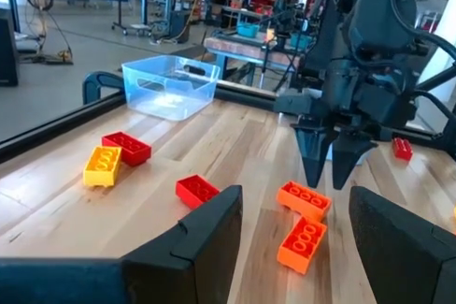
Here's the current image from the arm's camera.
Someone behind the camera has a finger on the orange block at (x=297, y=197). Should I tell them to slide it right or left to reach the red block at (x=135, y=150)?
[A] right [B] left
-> [B]
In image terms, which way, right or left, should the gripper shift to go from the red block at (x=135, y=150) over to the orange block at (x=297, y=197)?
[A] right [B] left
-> [A]
